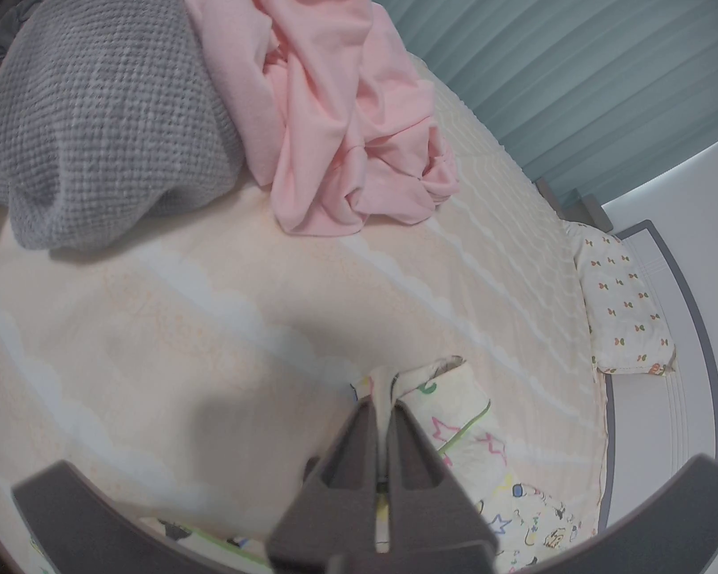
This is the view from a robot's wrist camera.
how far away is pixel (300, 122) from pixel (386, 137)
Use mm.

65 millimeters.

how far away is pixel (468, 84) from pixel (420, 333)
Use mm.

1246 millimeters.

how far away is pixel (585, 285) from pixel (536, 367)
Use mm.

652 millimeters.

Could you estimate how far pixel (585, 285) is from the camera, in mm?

566 millimeters.

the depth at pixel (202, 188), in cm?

7.6 centimeters.

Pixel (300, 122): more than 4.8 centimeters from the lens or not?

Yes.

